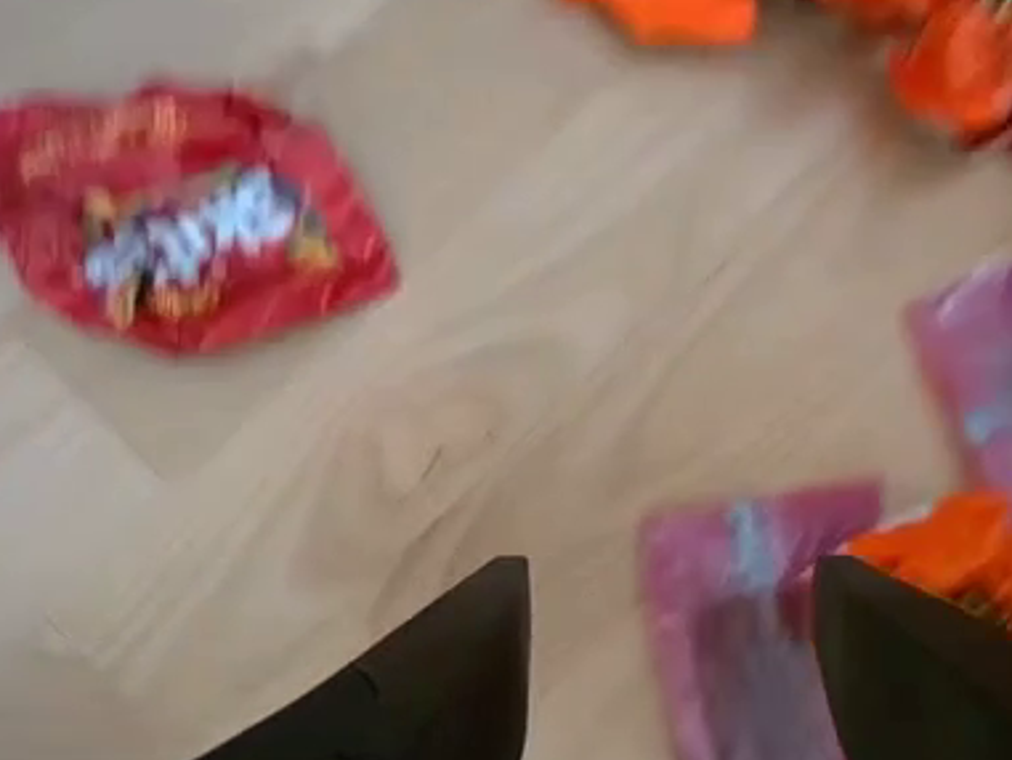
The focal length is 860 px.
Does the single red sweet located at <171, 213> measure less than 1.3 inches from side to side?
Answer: No.
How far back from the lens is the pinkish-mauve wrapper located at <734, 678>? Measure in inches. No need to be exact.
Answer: 8 inches.
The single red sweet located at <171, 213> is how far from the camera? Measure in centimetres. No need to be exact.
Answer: 18 centimetres.
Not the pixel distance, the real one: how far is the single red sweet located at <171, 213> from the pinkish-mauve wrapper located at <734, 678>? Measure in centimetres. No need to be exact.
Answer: 16 centimetres.
